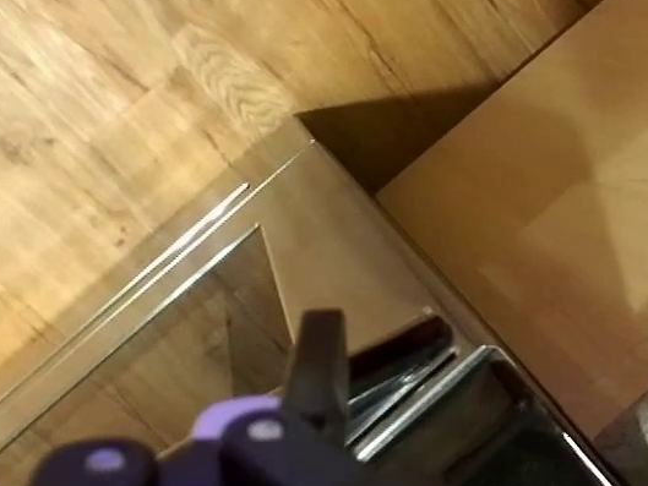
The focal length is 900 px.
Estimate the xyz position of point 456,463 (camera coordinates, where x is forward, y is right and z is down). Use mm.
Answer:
(348, 52, 87)

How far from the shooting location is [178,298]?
1044 millimetres

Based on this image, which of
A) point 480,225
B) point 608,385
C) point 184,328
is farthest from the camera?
point 184,328

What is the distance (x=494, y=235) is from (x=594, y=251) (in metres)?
0.17

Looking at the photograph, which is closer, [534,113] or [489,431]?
[489,431]

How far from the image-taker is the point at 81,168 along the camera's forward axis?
3.806 ft

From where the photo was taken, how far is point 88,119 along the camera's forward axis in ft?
3.76

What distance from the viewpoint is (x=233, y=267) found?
40.98 inches

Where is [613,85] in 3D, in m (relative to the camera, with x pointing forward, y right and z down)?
(0.879, 0.291, -0.159)

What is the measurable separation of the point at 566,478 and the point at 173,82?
2.934 ft

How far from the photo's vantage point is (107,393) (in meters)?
1.06

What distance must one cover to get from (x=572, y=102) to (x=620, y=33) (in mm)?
115

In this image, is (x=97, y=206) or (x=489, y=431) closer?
(x=489, y=431)

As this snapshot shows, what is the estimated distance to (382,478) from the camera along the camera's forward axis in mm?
98

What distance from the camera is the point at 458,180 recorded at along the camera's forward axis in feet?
3.32

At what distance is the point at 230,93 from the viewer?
1145mm

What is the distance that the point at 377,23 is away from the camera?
113.2cm

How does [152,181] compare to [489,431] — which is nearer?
[489,431]

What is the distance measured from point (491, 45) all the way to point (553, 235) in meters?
0.49

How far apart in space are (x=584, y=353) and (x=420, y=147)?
63.9cm

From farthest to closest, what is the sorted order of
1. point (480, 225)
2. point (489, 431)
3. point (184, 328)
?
1. point (184, 328)
2. point (480, 225)
3. point (489, 431)

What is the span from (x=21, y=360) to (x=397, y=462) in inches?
36.84

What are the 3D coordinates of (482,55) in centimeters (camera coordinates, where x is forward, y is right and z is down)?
(115.2, 20.6, -24.3)
